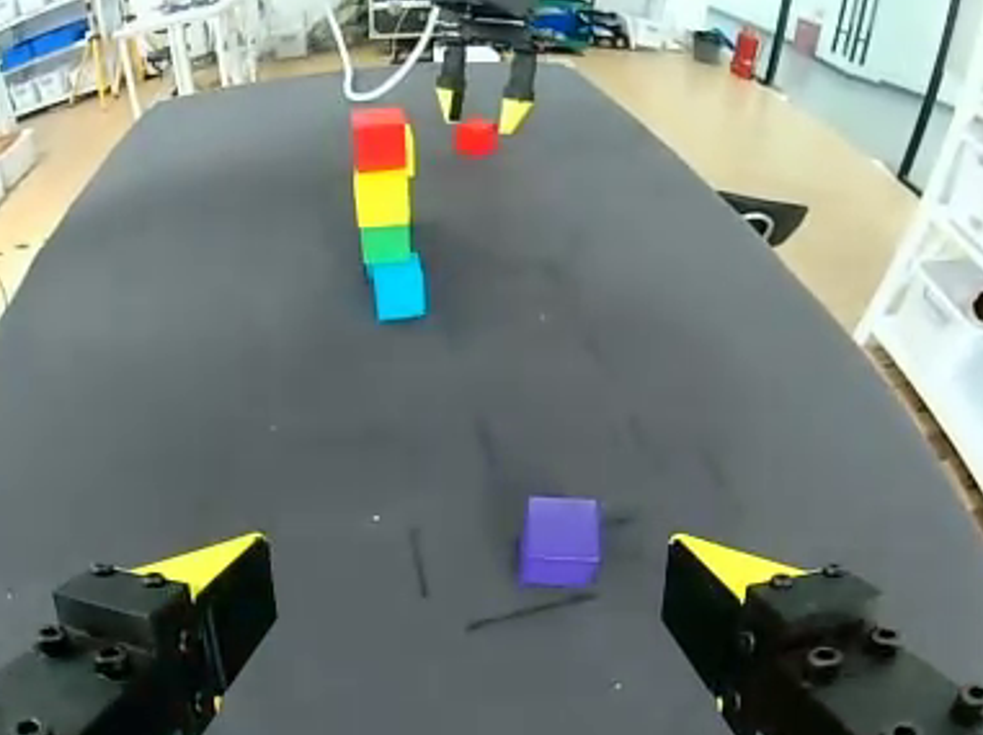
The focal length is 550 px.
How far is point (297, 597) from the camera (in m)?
0.214
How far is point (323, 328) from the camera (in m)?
0.335
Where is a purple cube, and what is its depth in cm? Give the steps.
Location: (563, 540)
Endpoints: (519, 540), (602, 545)
Size in the image = √((602 − 519)² + (545 − 540)²) = 83 px
Physical size ≈ 3.3 cm
Depth = focal length × physical size ÷ size in the image = 550 × 3.3 ÷ 83 = 21.9 cm
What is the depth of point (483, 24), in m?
0.463
